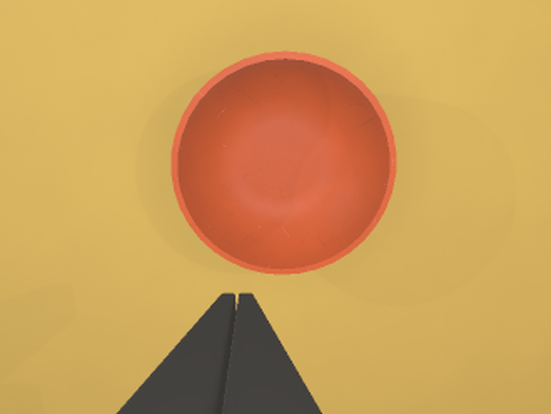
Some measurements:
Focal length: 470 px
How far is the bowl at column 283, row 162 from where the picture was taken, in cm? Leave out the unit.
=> 24.3
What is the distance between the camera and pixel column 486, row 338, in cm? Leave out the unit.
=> 27.9
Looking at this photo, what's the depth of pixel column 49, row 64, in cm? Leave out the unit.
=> 23.1
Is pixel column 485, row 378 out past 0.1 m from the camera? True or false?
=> true
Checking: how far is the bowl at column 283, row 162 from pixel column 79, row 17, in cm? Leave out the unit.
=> 11.9
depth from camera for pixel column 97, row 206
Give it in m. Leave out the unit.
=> 0.252
